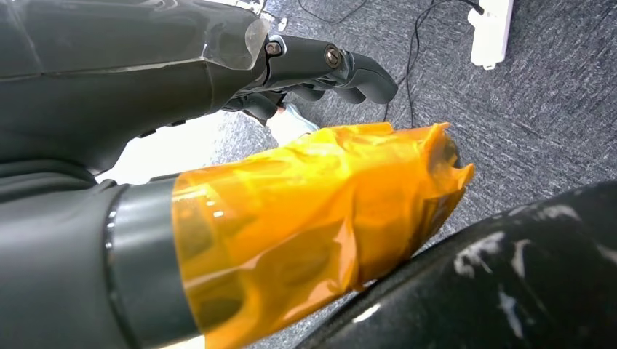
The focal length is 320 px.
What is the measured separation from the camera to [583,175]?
495mm

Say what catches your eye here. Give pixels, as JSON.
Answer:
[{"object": "orange-taped cylinder", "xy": [305, 218]}]

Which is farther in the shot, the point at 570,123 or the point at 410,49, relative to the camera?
the point at 410,49

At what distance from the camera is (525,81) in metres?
0.591

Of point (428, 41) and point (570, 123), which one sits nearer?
point (570, 123)

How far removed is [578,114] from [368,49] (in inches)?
21.96

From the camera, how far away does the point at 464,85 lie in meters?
0.678

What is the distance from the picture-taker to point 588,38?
53.3cm

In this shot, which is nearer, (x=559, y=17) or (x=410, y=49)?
(x=559, y=17)

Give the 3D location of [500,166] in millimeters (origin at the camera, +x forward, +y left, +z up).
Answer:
(589, -361, 20)

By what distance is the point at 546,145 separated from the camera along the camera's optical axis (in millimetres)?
542

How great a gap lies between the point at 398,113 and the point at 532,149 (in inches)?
12.32

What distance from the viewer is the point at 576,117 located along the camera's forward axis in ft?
1.704

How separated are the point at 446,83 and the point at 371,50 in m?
0.286

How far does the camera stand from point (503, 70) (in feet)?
2.049

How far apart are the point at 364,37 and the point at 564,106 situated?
0.575 m

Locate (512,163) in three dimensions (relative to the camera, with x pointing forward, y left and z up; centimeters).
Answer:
(57.4, -37.5, 2.4)

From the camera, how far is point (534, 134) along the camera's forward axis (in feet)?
1.835
